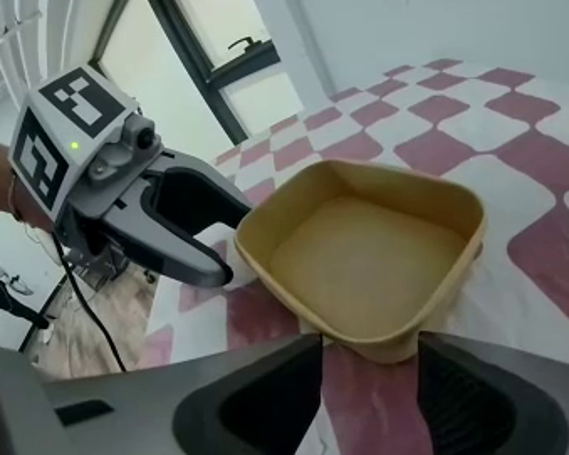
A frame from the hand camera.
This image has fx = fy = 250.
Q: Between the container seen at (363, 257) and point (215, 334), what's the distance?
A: 5.9 inches
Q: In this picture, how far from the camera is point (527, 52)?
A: 12.1 inches
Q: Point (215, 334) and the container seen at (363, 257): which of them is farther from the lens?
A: point (215, 334)
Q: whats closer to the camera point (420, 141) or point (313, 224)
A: point (313, 224)
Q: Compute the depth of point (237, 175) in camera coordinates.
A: 17.5 inches
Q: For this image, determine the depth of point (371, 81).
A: 19.0 inches
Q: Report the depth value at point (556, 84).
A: 6.9 inches
